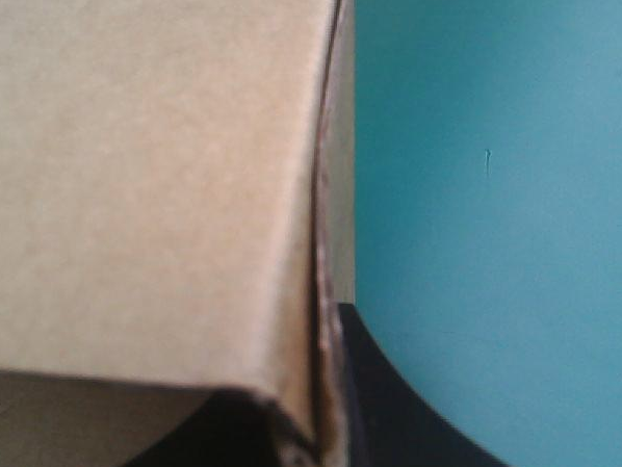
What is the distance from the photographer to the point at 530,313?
23.5cm

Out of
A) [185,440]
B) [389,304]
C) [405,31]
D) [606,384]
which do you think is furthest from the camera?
[405,31]

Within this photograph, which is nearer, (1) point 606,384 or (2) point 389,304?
(1) point 606,384

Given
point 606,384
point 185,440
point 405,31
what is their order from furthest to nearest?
point 405,31 → point 606,384 → point 185,440

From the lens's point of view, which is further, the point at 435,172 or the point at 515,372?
the point at 435,172

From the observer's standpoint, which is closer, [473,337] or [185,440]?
[185,440]

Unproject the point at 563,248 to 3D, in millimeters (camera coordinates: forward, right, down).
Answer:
(245, 119, 7)

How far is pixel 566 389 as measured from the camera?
0.711 ft

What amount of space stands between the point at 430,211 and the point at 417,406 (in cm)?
19.8

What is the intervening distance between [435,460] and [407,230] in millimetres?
208

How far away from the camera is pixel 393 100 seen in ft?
1.024

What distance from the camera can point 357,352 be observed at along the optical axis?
0.319 feet

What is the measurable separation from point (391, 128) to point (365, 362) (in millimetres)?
229

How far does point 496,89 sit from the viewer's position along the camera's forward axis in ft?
0.975

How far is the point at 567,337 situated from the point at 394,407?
0.580ft

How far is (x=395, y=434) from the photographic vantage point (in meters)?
0.072

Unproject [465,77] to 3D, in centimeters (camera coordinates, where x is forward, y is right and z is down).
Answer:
(30.7, 9.3, -9.4)

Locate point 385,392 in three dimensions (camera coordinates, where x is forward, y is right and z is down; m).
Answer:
(0.084, 0.012, 0.025)

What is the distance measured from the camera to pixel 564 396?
0.216 m

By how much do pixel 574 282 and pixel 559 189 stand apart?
50mm

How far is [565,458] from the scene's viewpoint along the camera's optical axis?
0.205 metres

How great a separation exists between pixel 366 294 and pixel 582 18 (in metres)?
0.215

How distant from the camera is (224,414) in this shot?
3.03 inches
